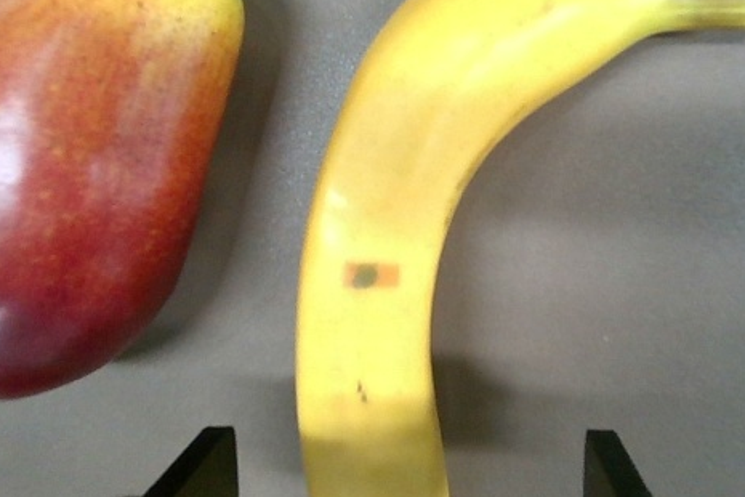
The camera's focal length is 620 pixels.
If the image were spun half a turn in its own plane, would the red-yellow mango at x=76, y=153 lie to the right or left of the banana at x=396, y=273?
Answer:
right
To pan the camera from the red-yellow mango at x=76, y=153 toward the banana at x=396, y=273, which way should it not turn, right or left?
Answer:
left
